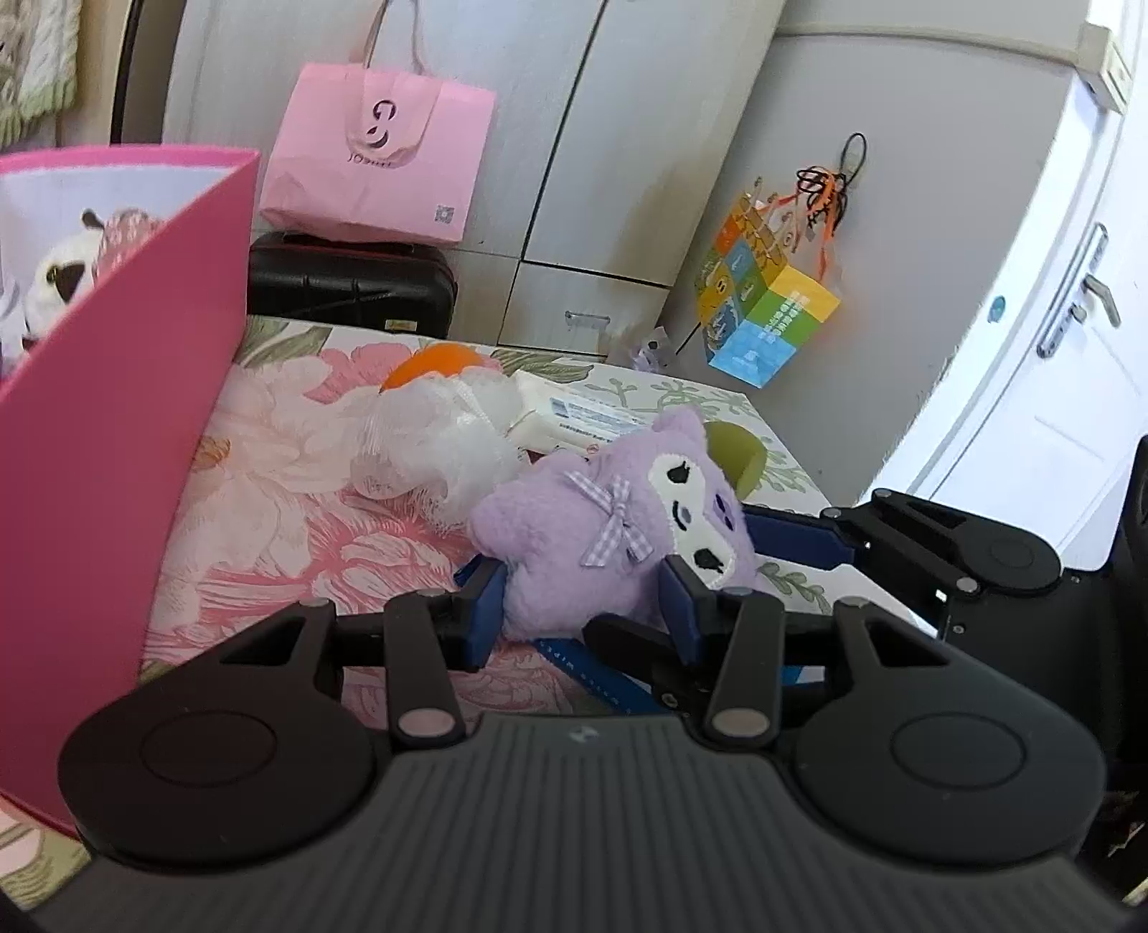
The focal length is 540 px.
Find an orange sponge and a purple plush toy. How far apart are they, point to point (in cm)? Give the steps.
Orange sponge: at (440, 357), depth ≈ 25.5 cm
Purple plush toy: at (583, 532), depth ≈ 15.7 cm
Gap across the image ≈ 9.7 cm
Depth gap = 25.5 - 15.7 = 9.8 cm
Distance = √(gap across the image² + depth gap²) = √(9.7² + 9.8²) = 13.8 cm
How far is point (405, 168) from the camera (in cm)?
67.4
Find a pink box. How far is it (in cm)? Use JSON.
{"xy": [153, 338], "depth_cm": 12.6}
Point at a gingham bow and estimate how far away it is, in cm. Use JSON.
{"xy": [615, 500], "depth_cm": 16.6}
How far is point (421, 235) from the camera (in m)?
0.71
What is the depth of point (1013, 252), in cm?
43.3
